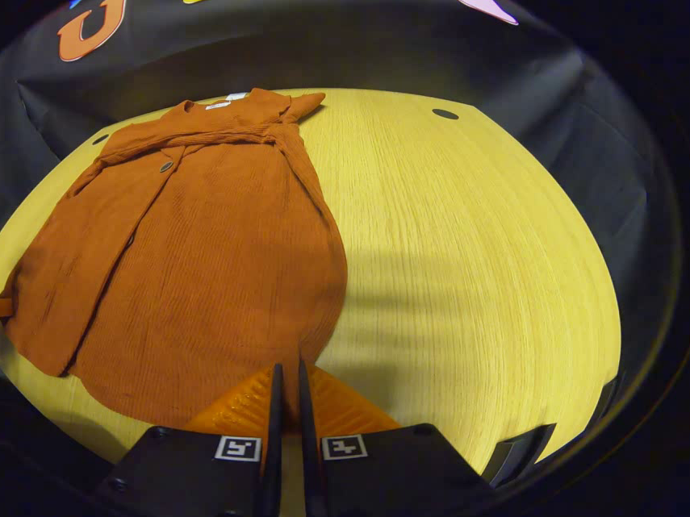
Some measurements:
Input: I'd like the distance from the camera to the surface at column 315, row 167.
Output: about 27.7 cm
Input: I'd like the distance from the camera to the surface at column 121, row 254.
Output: about 17.4 cm
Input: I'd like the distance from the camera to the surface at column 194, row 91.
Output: about 43.9 cm
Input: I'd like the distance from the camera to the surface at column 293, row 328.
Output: about 16.1 cm
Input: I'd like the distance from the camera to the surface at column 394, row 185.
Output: about 26.0 cm
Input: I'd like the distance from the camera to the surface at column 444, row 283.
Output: about 19.1 cm
